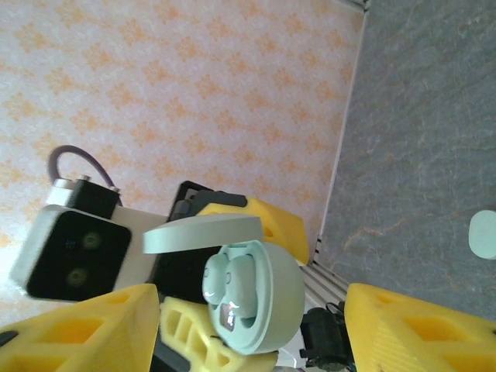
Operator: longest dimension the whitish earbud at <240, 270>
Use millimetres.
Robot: I'd say 20 millimetres.
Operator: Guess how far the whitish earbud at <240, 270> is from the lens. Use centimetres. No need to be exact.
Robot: 11 centimetres or so.
